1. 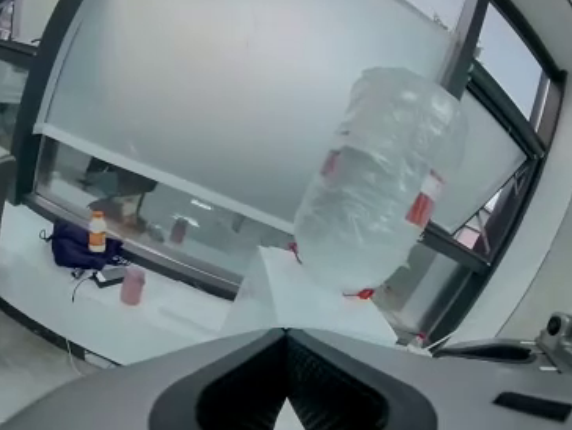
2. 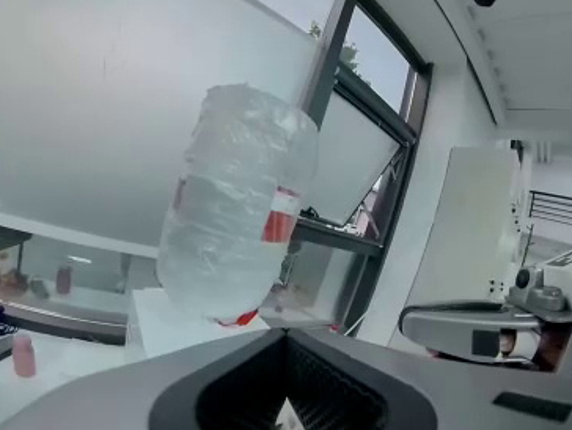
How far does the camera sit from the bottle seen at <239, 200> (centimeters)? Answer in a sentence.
The bottle seen at <239, 200> sits about 38.9 cm away.
